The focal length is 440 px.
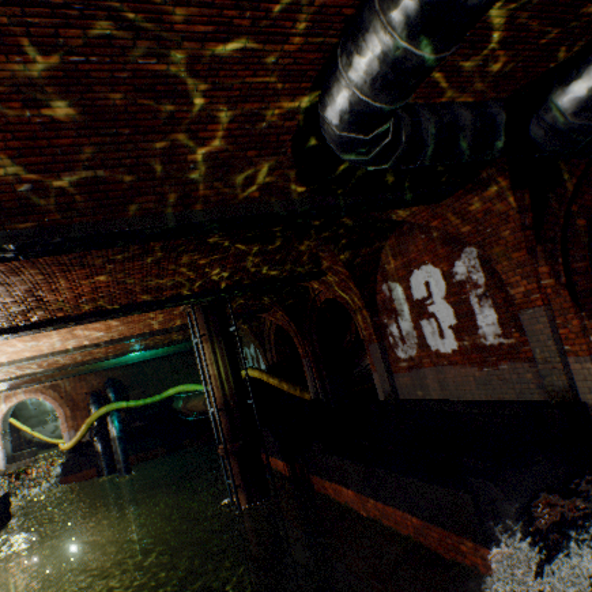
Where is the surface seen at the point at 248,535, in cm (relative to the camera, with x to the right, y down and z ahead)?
(-132, 664, 1184)

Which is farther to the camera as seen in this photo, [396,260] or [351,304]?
[351,304]

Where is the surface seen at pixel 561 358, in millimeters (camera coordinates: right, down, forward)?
(4121, 982, 6780)

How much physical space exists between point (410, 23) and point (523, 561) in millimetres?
5928

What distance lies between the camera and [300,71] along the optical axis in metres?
3.73

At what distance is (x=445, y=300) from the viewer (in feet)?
29.8

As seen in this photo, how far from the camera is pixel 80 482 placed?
23364 millimetres

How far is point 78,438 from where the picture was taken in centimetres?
2368

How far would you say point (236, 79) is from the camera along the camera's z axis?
3.61m

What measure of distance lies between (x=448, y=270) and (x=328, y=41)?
6261mm

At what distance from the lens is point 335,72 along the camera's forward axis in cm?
320

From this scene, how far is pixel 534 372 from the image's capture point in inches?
293

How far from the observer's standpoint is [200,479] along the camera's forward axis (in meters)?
25.5

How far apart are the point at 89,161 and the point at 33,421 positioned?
120 ft

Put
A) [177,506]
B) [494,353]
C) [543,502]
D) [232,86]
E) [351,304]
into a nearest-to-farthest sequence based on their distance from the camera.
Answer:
[232,86]
[543,502]
[494,353]
[351,304]
[177,506]

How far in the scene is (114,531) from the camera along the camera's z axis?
23.2 m

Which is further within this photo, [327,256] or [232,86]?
[327,256]

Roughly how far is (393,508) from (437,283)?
454 cm

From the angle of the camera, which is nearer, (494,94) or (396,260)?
(494,94)

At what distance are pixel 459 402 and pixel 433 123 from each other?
21.5 ft

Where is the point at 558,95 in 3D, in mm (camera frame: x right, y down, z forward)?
(2134, -1619, 3615)

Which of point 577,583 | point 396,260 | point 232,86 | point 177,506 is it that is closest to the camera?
point 232,86

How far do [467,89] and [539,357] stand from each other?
4.48 meters
